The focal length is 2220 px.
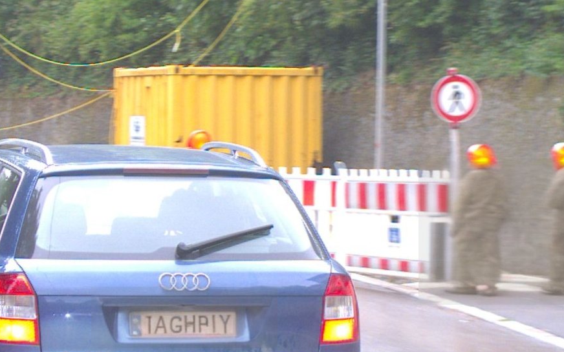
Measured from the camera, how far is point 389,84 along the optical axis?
30.4 meters

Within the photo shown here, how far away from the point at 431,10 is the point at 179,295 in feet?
67.6

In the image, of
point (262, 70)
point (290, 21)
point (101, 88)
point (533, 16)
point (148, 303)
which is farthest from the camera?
point (101, 88)

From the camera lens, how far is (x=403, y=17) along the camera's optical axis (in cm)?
2813

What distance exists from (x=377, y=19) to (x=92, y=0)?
44.6 feet

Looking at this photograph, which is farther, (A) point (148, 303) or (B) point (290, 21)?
(B) point (290, 21)

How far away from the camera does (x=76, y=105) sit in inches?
1685

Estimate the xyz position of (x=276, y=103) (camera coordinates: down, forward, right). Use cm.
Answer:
(-98, 3000, -7)

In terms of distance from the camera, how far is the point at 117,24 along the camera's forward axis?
4074 cm

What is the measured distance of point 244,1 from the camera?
35.6 m

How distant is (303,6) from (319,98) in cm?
234

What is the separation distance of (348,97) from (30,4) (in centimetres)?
1438

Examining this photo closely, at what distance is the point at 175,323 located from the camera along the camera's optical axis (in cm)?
800

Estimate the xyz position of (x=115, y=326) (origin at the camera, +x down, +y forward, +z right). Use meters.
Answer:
(0.54, 7.99, -0.60)

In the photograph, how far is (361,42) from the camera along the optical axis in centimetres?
3205

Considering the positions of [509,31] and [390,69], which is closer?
[509,31]

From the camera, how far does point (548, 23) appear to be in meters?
26.2

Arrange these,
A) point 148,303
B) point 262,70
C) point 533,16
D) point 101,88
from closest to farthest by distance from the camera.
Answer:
point 148,303 → point 533,16 → point 262,70 → point 101,88

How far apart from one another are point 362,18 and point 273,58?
5473 millimetres

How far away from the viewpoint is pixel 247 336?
8128 millimetres

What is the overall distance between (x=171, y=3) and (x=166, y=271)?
32219mm

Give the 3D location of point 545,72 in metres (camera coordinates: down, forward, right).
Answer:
(-1.16, 25.13, 2.97)
